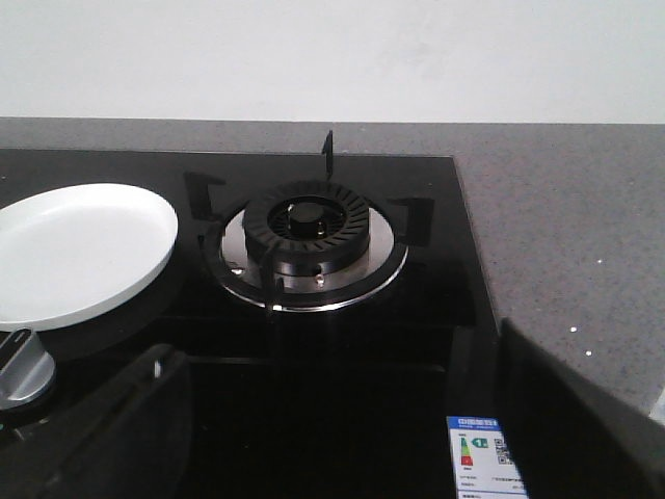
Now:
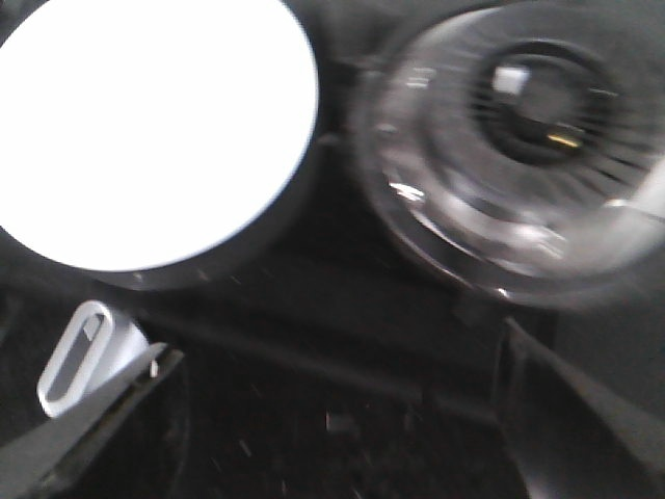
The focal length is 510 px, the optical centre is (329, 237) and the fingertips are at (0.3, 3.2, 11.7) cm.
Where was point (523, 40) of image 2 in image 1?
[292, 196]
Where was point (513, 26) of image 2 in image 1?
[286, 190]
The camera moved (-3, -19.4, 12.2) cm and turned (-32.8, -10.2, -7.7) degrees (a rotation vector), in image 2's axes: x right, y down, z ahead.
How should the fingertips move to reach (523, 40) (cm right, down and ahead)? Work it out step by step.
Same point in image 1: (292, 196)
Lens distortion: small
Corrected for the turn = (292, 196) rotated by (32.8, 10.2, 7.7) degrees = (419, -153)
Shift in y = -153 - 40 = -193 px
Pixels from centre = -153 - 237 = -390 px
Depth = (focal length * move down - pixels from centre * move ahead) / shift = (510 * (-19.4) - (-390) * 12.2) / (-193) = (-9894 - (-4758)) / (-193) = -5136 / (-193) = 26.6 cm
Right of the camera = (x - centre x) * depth / focal length = (523 - 329) * 26.6 / 510 = 10.1 cm
Down from the camera = (y - centre y) * depth / focal length = (40 - 237) * 26.6 / 510 = -10.3 cm
Offset = (right, down, depth) - fingertips = (10.1, -10.3, 26.6) - (0.3, 3.2, 11.7) = (9.8, -13.5, 14.9) cm
Between the fingers? no
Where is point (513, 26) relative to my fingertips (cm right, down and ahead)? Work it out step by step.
Same point in image 1: (286, 190)
Lens distortion: small
Corrected for the turn = (286, 190) rotated by (32.8, 10.2, 7.7) degrees = (413, -163)
Shift in y = -163 - 26 = -189 px
Pixels from centre = -163 - 237 = -400 px
Depth = (focal length * move down - pixels from centre * move ahead) / shift = (510 * (-19.4) - (-400) * 12.2) / (-189) = (-9894 - (-4880)) / (-189) = -5014 / (-189) = 26.5 cm
Right of the camera: about 9.5 cm
Down from the camera: about -10.8 cm
Offset = (right, down, depth) - fingertips = (9.5, -10.8, 26.5) - (0.3, 3.2, 11.7) = (9.2, -14.0, 14.8) cm
Between the fingers? no
